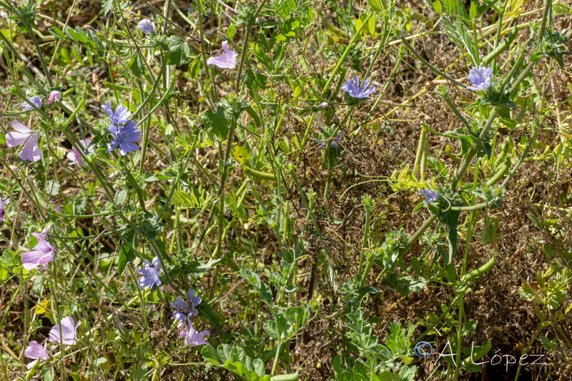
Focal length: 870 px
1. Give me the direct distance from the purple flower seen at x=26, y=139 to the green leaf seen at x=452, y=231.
414 mm
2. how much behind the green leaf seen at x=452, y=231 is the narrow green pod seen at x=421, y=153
158 mm
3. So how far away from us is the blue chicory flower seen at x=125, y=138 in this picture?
804 mm
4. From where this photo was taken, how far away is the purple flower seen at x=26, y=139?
842 mm
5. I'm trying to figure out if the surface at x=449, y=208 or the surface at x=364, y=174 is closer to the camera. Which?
The surface at x=449, y=208
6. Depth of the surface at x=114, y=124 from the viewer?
799 mm
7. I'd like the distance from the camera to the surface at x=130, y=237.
795 mm
